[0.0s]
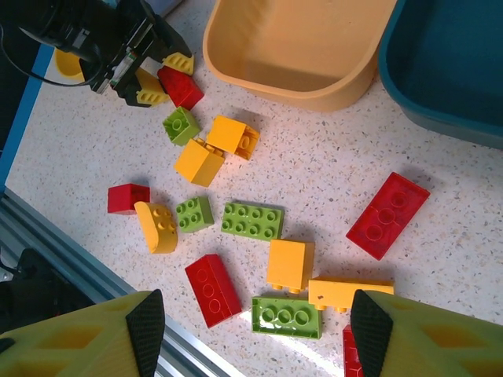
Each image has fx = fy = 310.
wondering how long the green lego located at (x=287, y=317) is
0.066 m

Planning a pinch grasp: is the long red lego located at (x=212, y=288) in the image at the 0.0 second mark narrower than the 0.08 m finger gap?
yep

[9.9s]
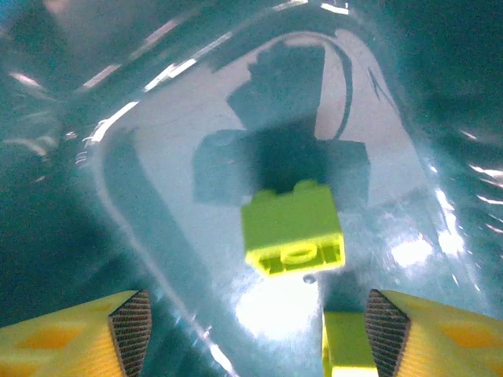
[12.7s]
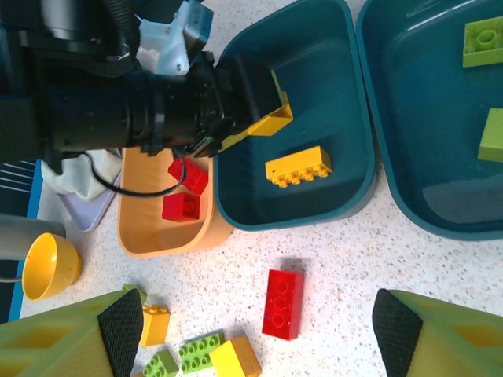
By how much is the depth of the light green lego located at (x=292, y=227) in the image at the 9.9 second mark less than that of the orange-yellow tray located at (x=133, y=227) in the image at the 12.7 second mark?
0.319 m

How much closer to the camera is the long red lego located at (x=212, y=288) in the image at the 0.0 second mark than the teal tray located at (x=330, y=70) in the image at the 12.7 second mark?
0.061 m

